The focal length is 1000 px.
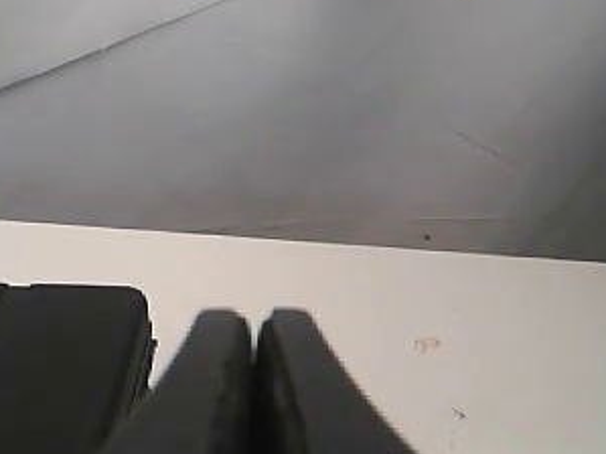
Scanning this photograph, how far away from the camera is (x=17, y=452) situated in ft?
1.30

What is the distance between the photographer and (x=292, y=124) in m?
0.93

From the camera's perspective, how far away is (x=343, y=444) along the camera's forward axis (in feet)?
0.28

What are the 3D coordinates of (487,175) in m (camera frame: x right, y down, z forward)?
(0.172, -0.049, 0.949)

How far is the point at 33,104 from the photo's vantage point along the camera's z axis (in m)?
0.92

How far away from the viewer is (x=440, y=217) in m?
0.97

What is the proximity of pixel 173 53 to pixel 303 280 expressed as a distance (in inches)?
13.26

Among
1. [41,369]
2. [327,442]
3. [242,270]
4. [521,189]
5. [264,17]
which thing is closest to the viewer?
[327,442]

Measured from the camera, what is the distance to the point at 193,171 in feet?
3.11

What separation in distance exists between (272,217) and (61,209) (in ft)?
0.68

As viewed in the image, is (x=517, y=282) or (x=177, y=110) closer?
(x=517, y=282)

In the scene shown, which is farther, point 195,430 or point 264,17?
point 264,17

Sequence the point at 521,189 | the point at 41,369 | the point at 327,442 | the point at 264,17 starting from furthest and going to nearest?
the point at 521,189
the point at 264,17
the point at 41,369
the point at 327,442

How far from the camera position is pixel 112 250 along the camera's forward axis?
0.67 metres

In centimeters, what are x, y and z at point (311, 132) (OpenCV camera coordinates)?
(0.8, -8.8, 93.2)

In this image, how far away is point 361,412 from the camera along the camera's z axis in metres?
0.09

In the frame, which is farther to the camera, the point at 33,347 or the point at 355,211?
the point at 355,211

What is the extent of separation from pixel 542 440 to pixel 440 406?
0.170ft

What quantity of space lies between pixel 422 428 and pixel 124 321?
0.525 feet

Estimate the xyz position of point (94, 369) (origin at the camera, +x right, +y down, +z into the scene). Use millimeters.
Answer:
(-95, 65, 454)

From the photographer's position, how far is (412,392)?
21.50 inches

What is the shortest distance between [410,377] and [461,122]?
1.376 feet

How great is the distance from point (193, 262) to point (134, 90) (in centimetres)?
30.4
